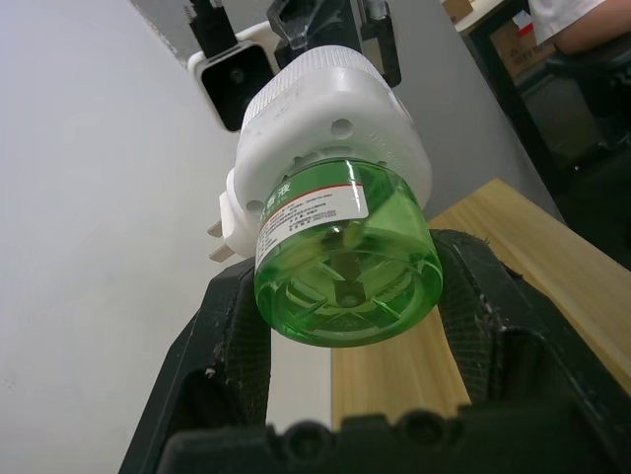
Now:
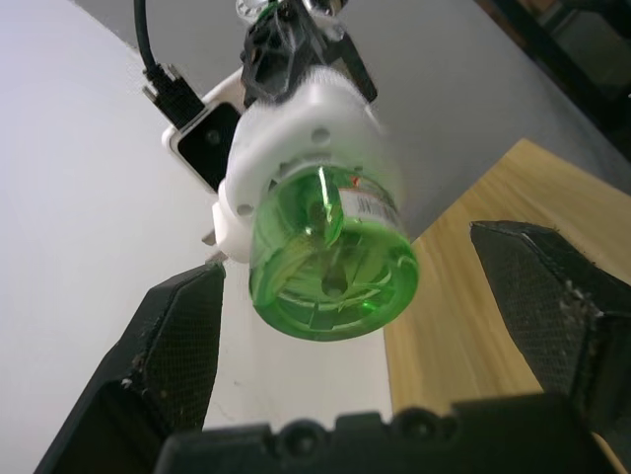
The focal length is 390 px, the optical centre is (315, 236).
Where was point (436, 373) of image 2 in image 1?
[384, 390]
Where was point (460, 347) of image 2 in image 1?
[413, 366]
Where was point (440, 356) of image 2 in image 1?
[390, 373]
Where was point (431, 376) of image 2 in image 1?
[378, 392]
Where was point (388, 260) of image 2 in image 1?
moved
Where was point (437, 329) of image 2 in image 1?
[390, 345]
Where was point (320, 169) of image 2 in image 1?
moved
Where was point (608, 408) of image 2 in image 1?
on the gripper
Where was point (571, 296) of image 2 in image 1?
on the gripper
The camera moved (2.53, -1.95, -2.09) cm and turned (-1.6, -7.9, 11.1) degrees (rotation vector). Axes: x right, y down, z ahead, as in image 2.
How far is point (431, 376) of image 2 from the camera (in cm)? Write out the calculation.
Same point in image 1: (378, 392)
Lens distortion: small
With the camera's turn undone = (378, 392) rotated by (1.6, 7.9, -11.1) degrees = (463, 365)
Disparity in x = 463 − 431 = 32 px
Pixels from centre = 463 − 315 = 148 px
Depth = (focal length × move right − pixels from centre × move ahead) / disparity = (390 × 2.53 − 148 × (-2.09)) / 32 = (986.7 − (-309.32)) / 32 = 1296.02 / 32 = 40.5 cm
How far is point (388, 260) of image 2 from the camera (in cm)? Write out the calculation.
Same point in image 1: it moved, so can't triangulate
Depth by eye ≈ 9.9 cm
